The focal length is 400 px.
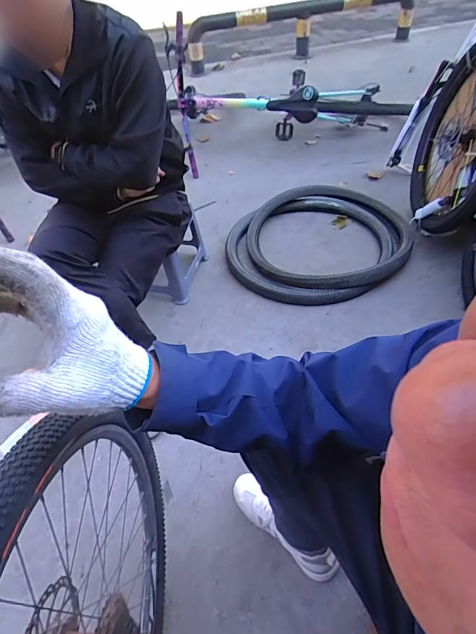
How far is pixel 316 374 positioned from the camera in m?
0.41

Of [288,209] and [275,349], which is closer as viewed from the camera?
[275,349]

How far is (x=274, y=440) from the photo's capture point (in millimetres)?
420

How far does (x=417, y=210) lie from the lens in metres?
1.43

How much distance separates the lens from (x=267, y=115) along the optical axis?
2145 millimetres

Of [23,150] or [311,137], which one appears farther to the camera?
[311,137]

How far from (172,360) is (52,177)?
34.77 inches

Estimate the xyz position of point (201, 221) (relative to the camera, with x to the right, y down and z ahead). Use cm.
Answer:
(-15.8, -41.3, 172.7)

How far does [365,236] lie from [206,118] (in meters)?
1.44

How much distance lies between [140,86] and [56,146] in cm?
28.9

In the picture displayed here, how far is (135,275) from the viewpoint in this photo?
3.652 feet

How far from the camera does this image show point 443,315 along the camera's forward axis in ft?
4.02

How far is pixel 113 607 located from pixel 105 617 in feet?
0.07

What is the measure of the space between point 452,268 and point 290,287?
55.1 centimetres

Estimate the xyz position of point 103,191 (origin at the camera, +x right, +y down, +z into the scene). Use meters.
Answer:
(-0.350, -0.327, 1.046)

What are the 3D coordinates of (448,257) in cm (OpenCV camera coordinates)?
(74.0, -21.1, 140.7)

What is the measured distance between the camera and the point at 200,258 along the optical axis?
151.3cm

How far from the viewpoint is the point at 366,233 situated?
4.981 ft

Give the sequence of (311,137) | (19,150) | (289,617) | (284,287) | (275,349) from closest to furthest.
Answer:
(289,617)
(19,150)
(275,349)
(284,287)
(311,137)

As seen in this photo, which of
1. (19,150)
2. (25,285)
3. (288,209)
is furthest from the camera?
(288,209)

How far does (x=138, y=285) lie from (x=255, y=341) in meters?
0.39

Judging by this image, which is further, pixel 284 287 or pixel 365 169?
pixel 365 169

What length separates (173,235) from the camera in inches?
46.04
